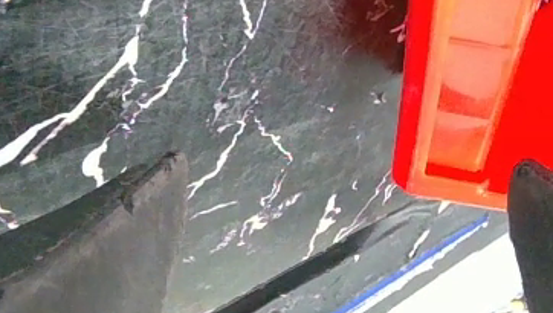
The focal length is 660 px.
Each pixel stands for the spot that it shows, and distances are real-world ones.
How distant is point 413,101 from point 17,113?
9.7 cm

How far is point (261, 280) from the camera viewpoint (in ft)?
0.937

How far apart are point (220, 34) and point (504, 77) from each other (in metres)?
0.071

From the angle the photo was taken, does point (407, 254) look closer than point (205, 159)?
No

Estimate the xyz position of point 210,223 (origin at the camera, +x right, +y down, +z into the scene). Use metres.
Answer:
(-0.021, 0.021, 0.220)

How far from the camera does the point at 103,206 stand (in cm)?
11.4

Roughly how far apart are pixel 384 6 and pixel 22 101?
0.102 metres

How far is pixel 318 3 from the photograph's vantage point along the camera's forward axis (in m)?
0.168

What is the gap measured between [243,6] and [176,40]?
0.058ft

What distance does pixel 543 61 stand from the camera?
0.235m

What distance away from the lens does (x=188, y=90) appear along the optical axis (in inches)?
6.42

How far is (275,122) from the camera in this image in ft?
0.652

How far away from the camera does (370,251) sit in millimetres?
359

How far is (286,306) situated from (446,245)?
16.0 centimetres

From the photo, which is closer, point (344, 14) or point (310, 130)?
point (344, 14)

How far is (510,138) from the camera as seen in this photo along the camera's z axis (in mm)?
217

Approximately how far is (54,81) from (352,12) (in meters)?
0.083

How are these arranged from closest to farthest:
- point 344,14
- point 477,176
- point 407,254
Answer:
point 344,14, point 477,176, point 407,254

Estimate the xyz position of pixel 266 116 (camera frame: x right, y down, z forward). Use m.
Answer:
(-0.002, -0.012, 0.194)

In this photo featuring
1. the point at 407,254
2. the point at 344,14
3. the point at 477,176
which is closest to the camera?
the point at 344,14

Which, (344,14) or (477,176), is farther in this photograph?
(477,176)

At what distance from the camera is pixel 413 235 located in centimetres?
38.9

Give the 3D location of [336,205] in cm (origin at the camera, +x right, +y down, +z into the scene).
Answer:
(2.6, 2.0, 27.6)
